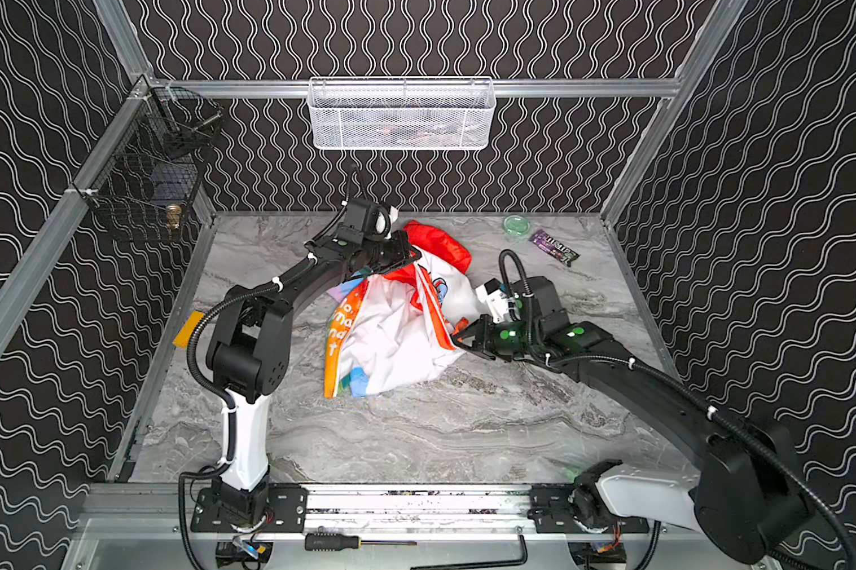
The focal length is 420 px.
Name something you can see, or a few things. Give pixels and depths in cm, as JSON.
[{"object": "green round lid", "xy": [518, 228], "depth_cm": 117.8}, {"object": "black allen key", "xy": [523, 543], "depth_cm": 71.9}, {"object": "purple snack wrapper", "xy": [540, 237], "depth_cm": 115.0}]
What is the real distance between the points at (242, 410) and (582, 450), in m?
0.654
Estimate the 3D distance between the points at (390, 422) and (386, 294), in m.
0.296
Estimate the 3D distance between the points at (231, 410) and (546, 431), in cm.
61.8
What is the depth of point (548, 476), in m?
0.798
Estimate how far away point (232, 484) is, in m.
0.638
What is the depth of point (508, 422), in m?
0.860
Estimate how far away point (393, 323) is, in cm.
92.7
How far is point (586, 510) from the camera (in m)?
0.665
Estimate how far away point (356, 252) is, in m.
0.732
